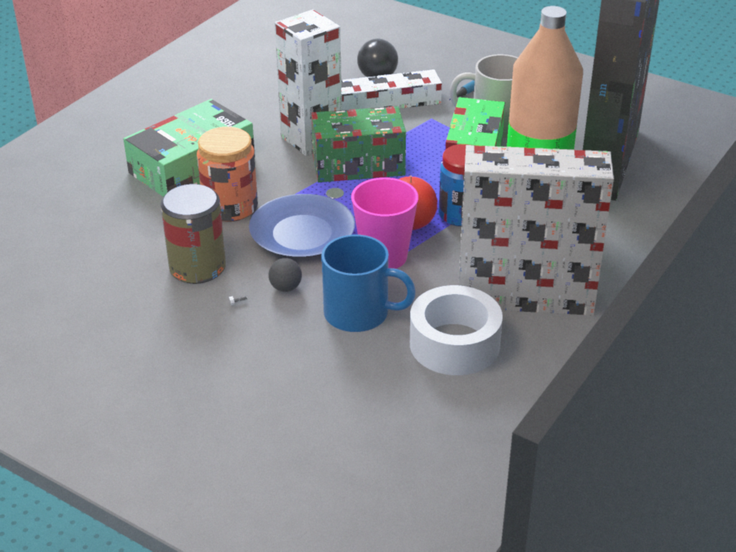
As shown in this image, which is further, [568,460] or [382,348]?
[382,348]

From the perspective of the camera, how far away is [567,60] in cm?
151.0

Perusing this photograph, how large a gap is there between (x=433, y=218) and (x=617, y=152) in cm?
26.6

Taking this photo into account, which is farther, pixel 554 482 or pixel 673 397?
pixel 673 397

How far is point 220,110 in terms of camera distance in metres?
1.801

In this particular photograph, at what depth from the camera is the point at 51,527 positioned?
239.4cm

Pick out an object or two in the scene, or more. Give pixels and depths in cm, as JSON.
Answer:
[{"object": "box", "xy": [535, 226], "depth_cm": 145.0}]

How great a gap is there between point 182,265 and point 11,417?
0.295 meters

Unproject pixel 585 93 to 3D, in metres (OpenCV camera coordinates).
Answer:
(0.347, -0.291, 1.953)

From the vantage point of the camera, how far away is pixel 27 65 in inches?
126.61

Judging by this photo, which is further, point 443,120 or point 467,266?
point 443,120

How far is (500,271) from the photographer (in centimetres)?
149.6

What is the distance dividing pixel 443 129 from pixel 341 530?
0.791 meters

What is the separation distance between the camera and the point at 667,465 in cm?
131.1

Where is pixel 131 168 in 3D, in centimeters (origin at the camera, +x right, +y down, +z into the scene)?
(-34.1, -15.5, 176.5)

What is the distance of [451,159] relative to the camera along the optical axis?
162.1cm

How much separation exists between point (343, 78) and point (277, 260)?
540mm

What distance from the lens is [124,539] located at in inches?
93.31
